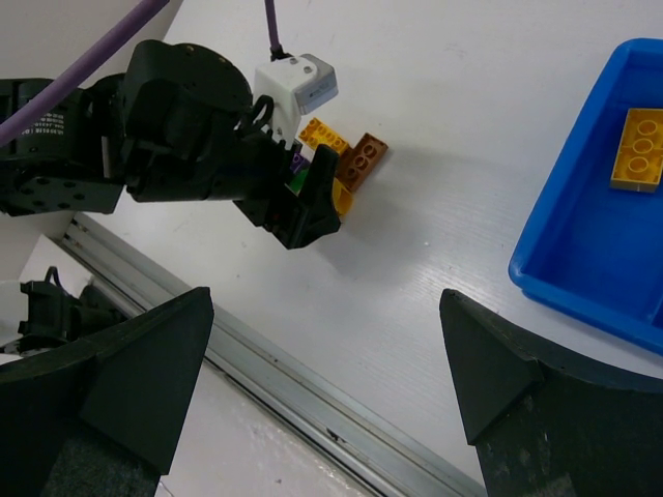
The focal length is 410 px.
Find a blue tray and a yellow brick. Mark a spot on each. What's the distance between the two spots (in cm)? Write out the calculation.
Blue tray: pixel (580, 260), depth ≈ 34.0 cm
Yellow brick: pixel (634, 150), depth ≈ 32.1 cm
Difference in the image plane ≈ 9.4 cm
Depth difference = 34.0 − 32.1 = 1.9 cm
Total distance = √(difference in the image plane² + depth difference²) = √(9.4² + 1.9²) = 9.6 cm
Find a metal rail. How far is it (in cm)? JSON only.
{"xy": [312, 405], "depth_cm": 42.7}
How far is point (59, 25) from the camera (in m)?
0.649
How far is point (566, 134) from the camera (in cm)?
37.2
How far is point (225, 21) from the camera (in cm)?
65.2
